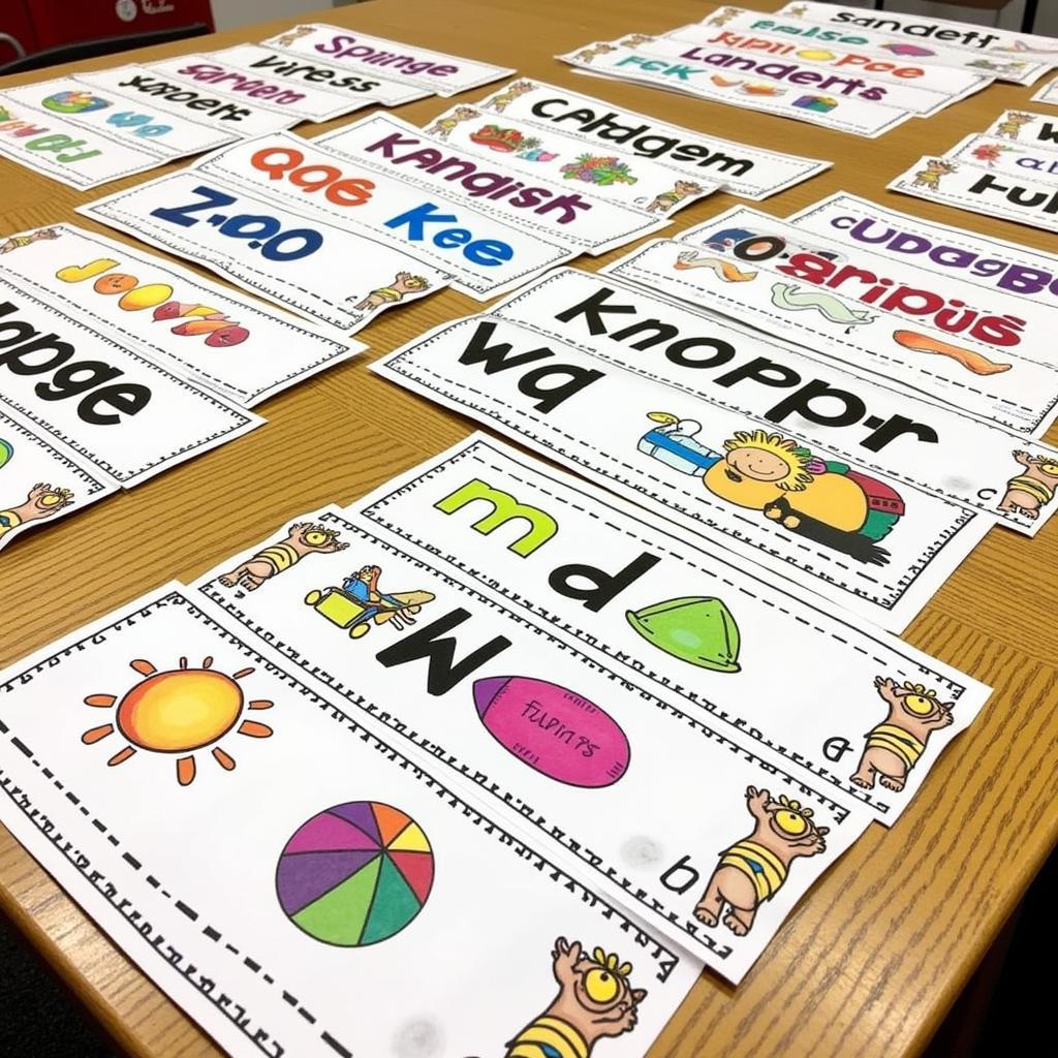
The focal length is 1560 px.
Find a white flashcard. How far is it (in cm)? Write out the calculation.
Location: (547, 738)
Edge pixels: (246, 553), (801, 891)
Size in pixels = sqrt((801 - 246)^2 + (891 - 553)^2) = 650 px
Actual size: about 22.5 cm
Distance = focal length * actual size / size in pixels = 1560 * 22.5 / 650 = 54.0 cm
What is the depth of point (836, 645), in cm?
57.6
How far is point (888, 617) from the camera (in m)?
0.589
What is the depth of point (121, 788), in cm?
52.4
